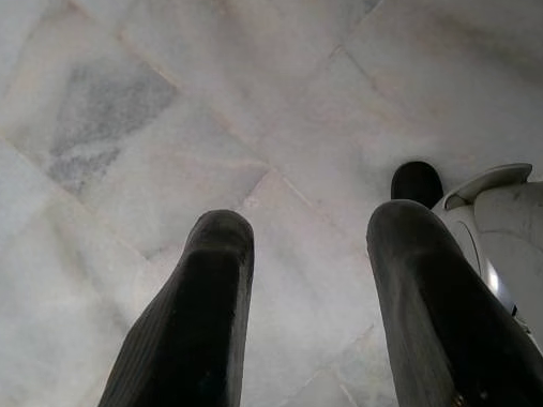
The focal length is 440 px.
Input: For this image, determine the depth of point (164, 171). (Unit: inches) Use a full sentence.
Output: The z-distance from the camera to point (164, 171) is 26.7 inches.
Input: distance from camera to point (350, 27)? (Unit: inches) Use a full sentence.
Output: The estimated depth of point (350, 27) from the camera is 24.1 inches.
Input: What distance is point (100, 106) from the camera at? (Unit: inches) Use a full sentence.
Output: Looking through the camera, point (100, 106) is about 27.2 inches away.
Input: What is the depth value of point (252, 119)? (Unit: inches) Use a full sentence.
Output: Along the camera's viewing axis, point (252, 119) is 25.3 inches out.
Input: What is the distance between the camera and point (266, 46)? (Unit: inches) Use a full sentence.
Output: From the viewpoint of this photo, point (266, 46) is 25.0 inches away.
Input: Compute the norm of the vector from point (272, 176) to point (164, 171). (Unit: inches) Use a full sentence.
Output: The vector from point (272, 176) to point (164, 171) has a length of 6.7 inches.
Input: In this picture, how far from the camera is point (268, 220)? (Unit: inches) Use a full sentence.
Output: The depth of point (268, 220) is 25.8 inches.
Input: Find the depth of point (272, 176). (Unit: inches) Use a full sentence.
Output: Looking through the camera, point (272, 176) is about 25.4 inches away.
